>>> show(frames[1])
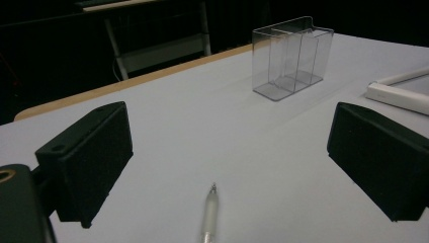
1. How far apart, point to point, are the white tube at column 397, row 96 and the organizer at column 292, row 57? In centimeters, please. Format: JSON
{"estimate_cm": 15.4}
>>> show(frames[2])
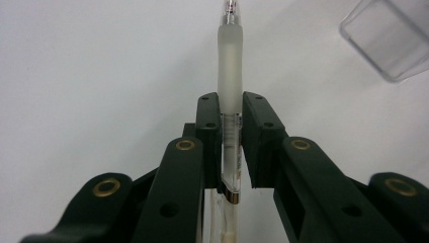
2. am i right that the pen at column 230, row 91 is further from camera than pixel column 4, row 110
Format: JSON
{"estimate": false}
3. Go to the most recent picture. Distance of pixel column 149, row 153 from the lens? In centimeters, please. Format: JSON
{"estimate_cm": 17.1}
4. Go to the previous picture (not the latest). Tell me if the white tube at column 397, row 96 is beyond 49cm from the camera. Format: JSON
{"estimate": false}
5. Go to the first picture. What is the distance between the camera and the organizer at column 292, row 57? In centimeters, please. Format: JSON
{"estimate_cm": 32.9}
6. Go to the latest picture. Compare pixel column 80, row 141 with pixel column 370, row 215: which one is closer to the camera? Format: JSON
{"estimate": "pixel column 370, row 215"}
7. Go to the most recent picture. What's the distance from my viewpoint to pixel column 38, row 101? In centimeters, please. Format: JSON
{"estimate_cm": 18.5}
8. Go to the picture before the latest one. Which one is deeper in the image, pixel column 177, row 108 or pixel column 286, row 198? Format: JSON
{"estimate": "pixel column 177, row 108"}
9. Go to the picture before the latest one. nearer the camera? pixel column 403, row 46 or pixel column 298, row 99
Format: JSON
{"estimate": "pixel column 298, row 99"}
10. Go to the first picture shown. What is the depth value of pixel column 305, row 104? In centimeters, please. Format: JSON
{"estimate_cm": 34.0}
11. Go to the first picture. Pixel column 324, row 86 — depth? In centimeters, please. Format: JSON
{"estimate_cm": 38.3}
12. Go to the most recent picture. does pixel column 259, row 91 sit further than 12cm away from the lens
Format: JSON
{"estimate": true}
